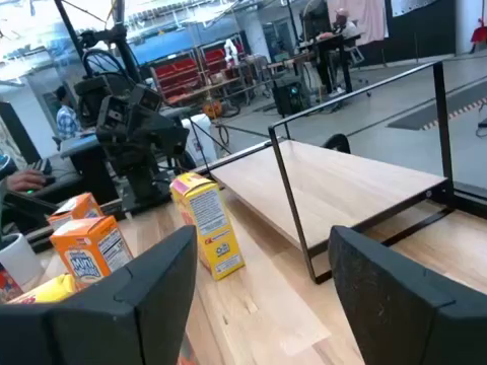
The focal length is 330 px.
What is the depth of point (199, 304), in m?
0.384
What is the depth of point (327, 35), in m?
4.372
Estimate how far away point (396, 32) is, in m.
5.273
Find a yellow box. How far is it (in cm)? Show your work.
Position in the image: (195, 191)
Opposite edges: (186, 173), (231, 272)
Size in the image = √((231 - 186)² + (272 - 173)²) = 109 px
Actual size ≈ 13.9 cm
Depth = focal length · actual size / size in the image = 330 · 13.9 / 109 = 42.1 cm
